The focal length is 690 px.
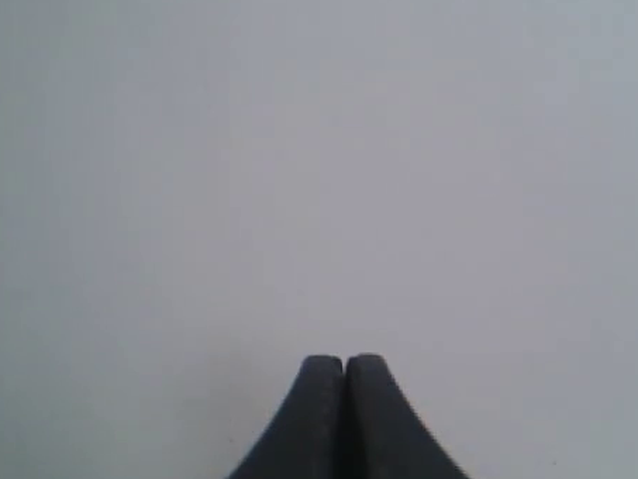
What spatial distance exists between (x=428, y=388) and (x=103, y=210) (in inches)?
12.65

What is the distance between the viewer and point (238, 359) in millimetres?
611

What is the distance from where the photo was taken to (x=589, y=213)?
0.601 meters

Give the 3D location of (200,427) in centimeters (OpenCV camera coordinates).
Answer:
(-10.3, 16.3, 61.6)

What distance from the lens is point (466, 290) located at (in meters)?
0.606

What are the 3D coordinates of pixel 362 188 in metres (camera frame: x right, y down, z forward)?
(0.038, -0.045, 0.598)

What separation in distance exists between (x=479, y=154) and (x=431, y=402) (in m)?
0.222

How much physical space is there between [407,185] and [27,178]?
0.324 m

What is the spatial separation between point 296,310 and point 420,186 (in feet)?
0.500

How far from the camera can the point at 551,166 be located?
59.8cm

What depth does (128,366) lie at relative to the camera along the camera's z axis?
612mm

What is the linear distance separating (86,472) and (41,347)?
11.6 cm

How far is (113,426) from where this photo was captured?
2.024 ft

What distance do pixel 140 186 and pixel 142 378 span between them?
0.166 metres

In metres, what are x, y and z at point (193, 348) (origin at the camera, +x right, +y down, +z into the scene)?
(-0.108, 0.094, 0.610)

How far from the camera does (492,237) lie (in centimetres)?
60.2

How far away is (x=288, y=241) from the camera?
1.975 feet

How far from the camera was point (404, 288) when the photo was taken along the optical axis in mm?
605
